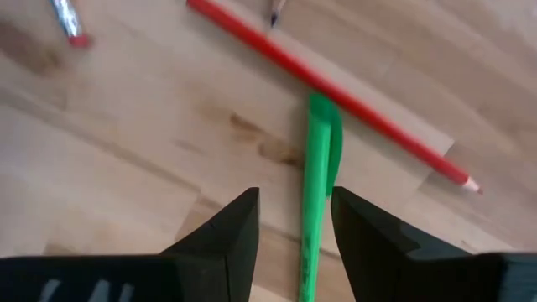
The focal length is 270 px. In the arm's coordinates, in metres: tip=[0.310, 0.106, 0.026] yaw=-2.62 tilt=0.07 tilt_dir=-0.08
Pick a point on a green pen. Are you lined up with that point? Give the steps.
Green pen: pixel (325, 128)
Spot straight below the gripper: (297, 163)
Gap right in the image ≈ 0.012 m
Gap up in the image ≈ 0.022 m
Image right, in the arm's axes = (cos(yaw), sin(yaw)) = (cos(-2.62), sin(-2.62)) = (-0.867, -0.498)
Image up, in the arm's axes = (-sin(yaw), cos(yaw)) = (0.498, -0.867)
Move = gap right × image right + gap up × image up = 0.012 × (-0.867, -0.498) + 0.022 × (0.498, -0.867) = (0.001, -0.025) m
Target = tip + move = (0.310, 0.106) + (0.001, -0.025) = (0.311, 0.081) m
Distance to move = √(0.001² + (-0.025)²) = 0.025 m
Lined up (within 0.02 m)? 0.025 ≥ 0.02, so no
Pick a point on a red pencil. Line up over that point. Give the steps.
Red pencil: pixel (288, 64)
Spot straight below the gripper: (297, 163)
Gap right in the image ≈ -0.006 m
Gap up in the image ≈ 0.051 m
Image right, in the arm's axes = (cos(yaw), sin(yaw)) = (cos(-2.62), sin(-2.62)) = (-0.867, -0.498)
Image up, in the arm's axes = (-sin(yaw), cos(yaw)) = (0.498, -0.867)
Move = gap right × image right + gap up × image up = -0.006 × (-0.867, -0.498) + 0.051 × (0.498, -0.867) = (0.031, -0.041) m
Target = tip + move = (0.310, 0.106) + (0.031, -0.041) = (0.341, 0.065) m
Distance to move = √(0.031² + (-0.041)²) = 0.051 m
Already lined up (within 0.02 m)? 0.051 ≥ 0.02, so no
